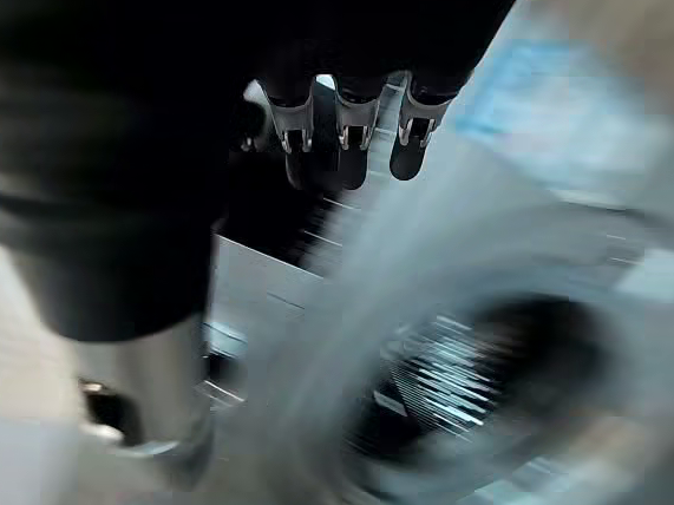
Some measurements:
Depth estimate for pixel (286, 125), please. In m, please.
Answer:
Roughly 0.162 m
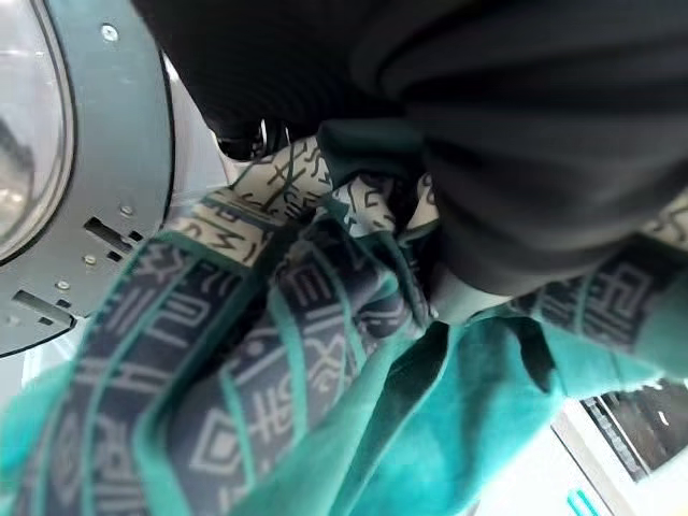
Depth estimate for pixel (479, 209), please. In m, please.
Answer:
Roughly 0.062 m
